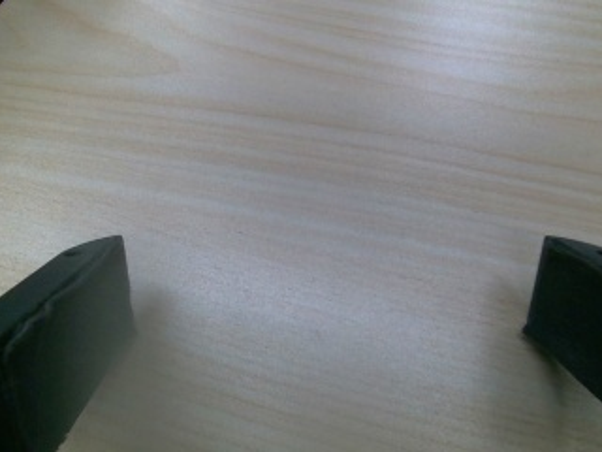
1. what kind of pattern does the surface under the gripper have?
It has pale, streaky grain lines running across it.
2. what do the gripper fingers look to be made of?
dark rubber or plastic, by the look of it
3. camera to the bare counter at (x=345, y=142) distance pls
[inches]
4.7 in
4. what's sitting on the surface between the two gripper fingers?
Nothing is on the surface between the fingers.
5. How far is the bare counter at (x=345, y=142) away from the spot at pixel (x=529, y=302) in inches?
2.5 in
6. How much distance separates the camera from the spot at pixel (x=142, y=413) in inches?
3.4 in
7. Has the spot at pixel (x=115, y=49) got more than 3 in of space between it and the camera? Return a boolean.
true
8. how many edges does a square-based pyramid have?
eight edges
